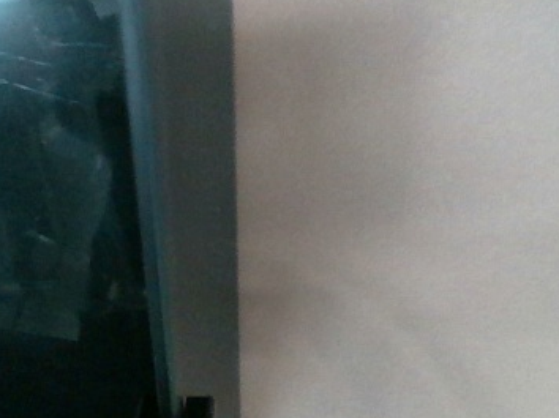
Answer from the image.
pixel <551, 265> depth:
212 mm.
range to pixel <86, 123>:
217 mm.
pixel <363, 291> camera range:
229 mm.
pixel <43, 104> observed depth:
218 mm.
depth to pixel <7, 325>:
268 mm.
